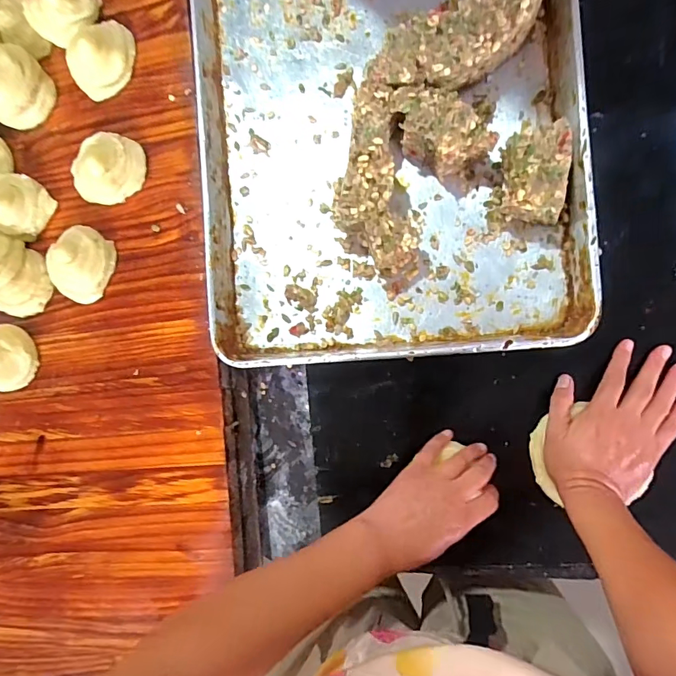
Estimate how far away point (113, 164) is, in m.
0.514
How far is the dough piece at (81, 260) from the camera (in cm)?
52.8
